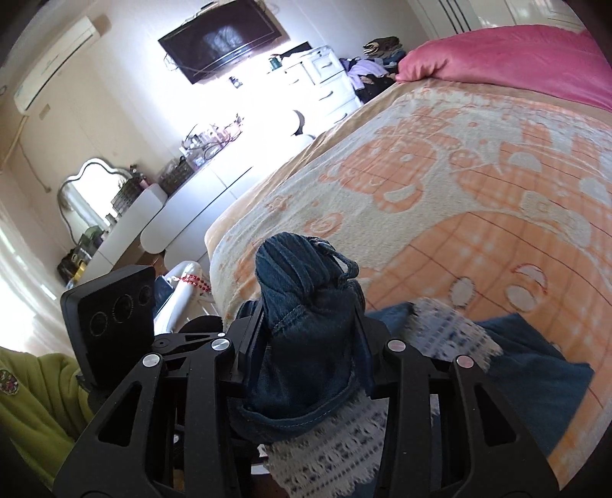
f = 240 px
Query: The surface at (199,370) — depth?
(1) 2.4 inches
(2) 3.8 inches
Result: (1)
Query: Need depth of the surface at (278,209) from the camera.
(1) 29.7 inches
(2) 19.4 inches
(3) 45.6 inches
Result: (2)
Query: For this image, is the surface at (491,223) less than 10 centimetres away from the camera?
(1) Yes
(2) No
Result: (2)
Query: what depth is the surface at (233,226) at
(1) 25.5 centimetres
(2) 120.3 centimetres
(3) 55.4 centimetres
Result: (3)
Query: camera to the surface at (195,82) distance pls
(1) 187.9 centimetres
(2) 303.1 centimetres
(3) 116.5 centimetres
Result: (3)
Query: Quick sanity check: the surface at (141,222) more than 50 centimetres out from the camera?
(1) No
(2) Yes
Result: (2)
